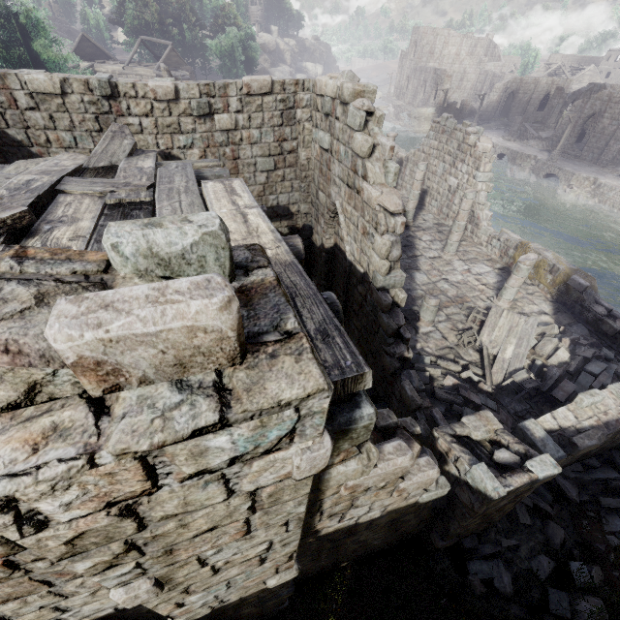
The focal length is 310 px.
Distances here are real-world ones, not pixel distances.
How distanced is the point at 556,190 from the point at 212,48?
5592cm

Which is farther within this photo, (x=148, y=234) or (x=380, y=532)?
(x=380, y=532)

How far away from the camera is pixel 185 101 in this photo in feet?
27.7

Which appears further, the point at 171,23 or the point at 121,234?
the point at 171,23

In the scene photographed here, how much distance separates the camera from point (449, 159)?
17250mm

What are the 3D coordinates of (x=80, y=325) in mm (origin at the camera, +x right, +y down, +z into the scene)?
(-751, 52, 1017)

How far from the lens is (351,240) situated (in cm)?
857

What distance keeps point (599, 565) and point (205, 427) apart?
32.7ft

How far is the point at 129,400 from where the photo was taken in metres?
1.19

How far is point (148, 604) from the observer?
237 centimetres

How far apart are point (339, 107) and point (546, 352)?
32.1ft

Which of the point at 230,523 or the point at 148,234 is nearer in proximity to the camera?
the point at 148,234

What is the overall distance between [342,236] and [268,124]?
4.11m

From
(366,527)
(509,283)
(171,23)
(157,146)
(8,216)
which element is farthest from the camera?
(171,23)

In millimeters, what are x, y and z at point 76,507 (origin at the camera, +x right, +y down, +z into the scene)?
(-873, 735, 1156)

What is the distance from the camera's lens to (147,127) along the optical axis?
8.54m

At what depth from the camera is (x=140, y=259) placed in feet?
4.84

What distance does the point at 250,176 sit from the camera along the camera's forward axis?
33.8 feet

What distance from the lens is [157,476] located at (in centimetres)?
121

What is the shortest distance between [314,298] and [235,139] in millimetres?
8829

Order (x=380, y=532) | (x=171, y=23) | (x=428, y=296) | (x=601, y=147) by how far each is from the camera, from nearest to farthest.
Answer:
1. (x=380, y=532)
2. (x=428, y=296)
3. (x=601, y=147)
4. (x=171, y=23)

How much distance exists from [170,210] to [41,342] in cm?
369

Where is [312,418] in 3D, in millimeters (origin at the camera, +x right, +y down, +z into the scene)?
(10, 467, 1339)
